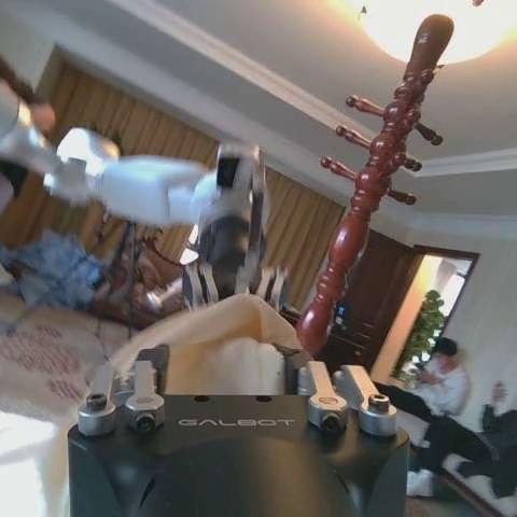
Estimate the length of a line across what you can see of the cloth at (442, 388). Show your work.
Actual span ~ 43.3 cm
Edges: (431, 411), (452, 369)
Span in pixels = sqrt((452 - 431)**2 + (411 - 369)**2) = 47 px
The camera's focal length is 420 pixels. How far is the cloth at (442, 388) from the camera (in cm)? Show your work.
Depth = focal length * actual span / span in pixels = 420 * 43.3 / 47 = 386.9 cm
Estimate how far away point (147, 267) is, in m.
4.08
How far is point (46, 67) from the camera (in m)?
4.06
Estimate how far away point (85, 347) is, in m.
3.01
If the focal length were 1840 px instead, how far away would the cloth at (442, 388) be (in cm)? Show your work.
Depth = focal length * actual span / span in pixels = 1840 * 43.3 / 47 = 1695.1 cm
